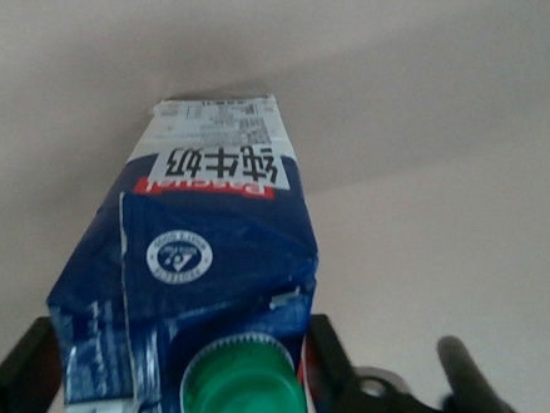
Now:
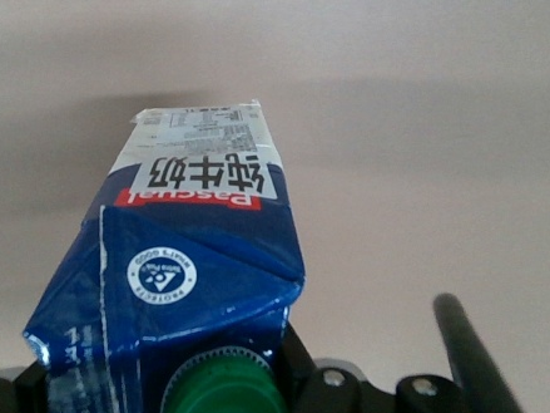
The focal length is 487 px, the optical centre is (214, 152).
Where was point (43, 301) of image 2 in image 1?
on the gripper
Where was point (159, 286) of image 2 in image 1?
moved
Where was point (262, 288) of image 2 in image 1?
moved
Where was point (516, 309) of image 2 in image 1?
[528, 221]
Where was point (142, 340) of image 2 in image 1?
moved
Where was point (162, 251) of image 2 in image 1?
moved
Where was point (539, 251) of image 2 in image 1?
[532, 130]
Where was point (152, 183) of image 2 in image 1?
moved
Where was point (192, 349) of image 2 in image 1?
moved
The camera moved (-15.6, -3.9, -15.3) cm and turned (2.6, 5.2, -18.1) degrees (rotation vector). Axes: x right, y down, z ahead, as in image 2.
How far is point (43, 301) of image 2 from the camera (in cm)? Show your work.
In image 1: it moves with the camera, so can't triangulate
Estimated depth ≈ 12.6 cm
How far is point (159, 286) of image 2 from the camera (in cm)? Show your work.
In image 1: it moved, so can't triangulate
Estimated depth ≈ 12.9 cm
